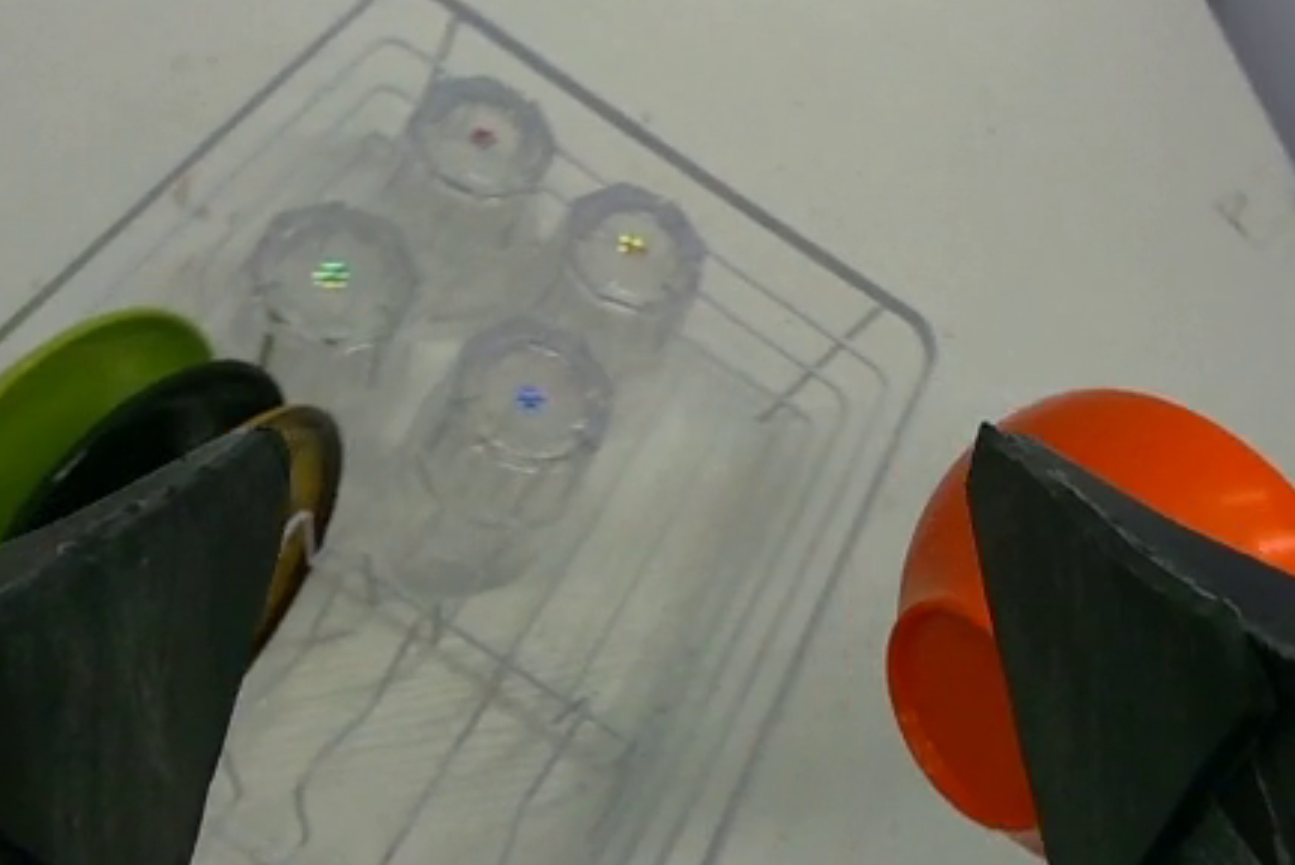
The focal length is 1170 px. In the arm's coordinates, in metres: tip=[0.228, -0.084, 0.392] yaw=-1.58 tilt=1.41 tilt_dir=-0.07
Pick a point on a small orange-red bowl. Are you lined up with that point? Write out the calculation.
Small orange-red bowl: at (1149, 447)
Going straight down, the gripper lands at: (311, 846)
Error right in the image ≈ 0.125 m
Error up in the image ≈ 0.042 m
Image right, in the arm's axes = (cos(yaw), sin(yaw)) = (cos(-1.58), sin(-1.58)) = (-0.009, -1.000)
Image up, in the arm's axes = (-sin(yaw), cos(yaw)) = (1.000, -0.009)
Move = error right * image right + error up * image up = 0.125 * (-0.009, -1.000) + 0.042 * (1.000, -0.009) = (0.041, -0.125) m
New position = tip + move = (0.228, -0.084) + (0.041, -0.125) = (0.269, -0.209) m
Length of the move = sqrt(0.041^2 + (-0.125)^2) = 0.132 m
Lined up (within 0.02 m)? 0.132 >= 0.02, so no
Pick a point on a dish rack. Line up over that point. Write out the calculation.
Dish rack: at (471, 800)
Going straight down, the gripper lands at: (311, 846)
Error right in the image ≈ 0.061 m
Error up in the image ≈ 0.021 m
Image right, in the arm's axes = (cos(yaw), sin(yaw)) = (cos(-1.58), sin(-1.58)) = (-0.009, -1.000)
Image up, in the arm's axes = (-sin(yaw), cos(yaw)) = (1.000, -0.009)
Move = error right * image right + error up * image up = 0.061 * (-0.009, -1.000) + 0.021 * (1.000, -0.009) = (0.020, -0.061) m
New position = tip + move = (0.228, -0.084) + (0.020, -0.061) = (0.248, -0.145) m
Length of the move = sqrt(0.020^2 + (-0.061)^2) = 0.064 m
Lined up before moving (within 0.02 m)? 0.064 >= 0.02, so no
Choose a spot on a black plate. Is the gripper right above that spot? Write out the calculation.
Black plate: at (204, 402)
Going straight down, the gripper lands at: (311, 846)
Error right in the image ≈ -0.067 m
Error up in the image ≈ 0.120 m
Image right, in the arm's axes = (cos(yaw), sin(yaw)) = (cos(-1.58), sin(-1.58)) = (-0.009, -1.000)
Image up, in the arm's axes = (-sin(yaw), cos(yaw)) = (1.000, -0.009)
Move = error right * image right + error up * image up = -0.067 * (-0.009, -1.000) + 0.120 * (1.000, -0.009) = (0.121, 0.066) m
New position = tip + move = (0.228, -0.084) + (0.121, 0.066) = (0.349, -0.018) m
Length of the move = sqrt(0.121^2 + 0.066^2) = 0.138 m
Lined up (within 0.02 m)? 0.138 >= 0.02, so no
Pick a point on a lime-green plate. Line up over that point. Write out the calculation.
Lime-green plate: at (46, 402)
Going straight down, the gripper lands at: (311, 846)
Error right in the image ≈ -0.112 m
Error up in the image ≈ 0.108 m
Image right, in the arm's axes = (cos(yaw), sin(yaw)) = (cos(-1.58), sin(-1.58)) = (-0.009, -1.000)
Image up, in the arm's axes = (-sin(yaw), cos(yaw)) = (1.000, -0.009)
Move = error right * image right + error up * image up = -0.112 * (-0.009, -1.000) + 0.108 * (1.000, -0.009) = (0.109, 0.111) m
New position = tip + move = (0.228, -0.084) + (0.109, 0.111) = (0.337, 0.027) m
Length of the move = sqrt(0.109^2 + 0.111^2) = 0.156 m
Lined up before moving (within 0.02 m)? 0.156 >= 0.02, so no
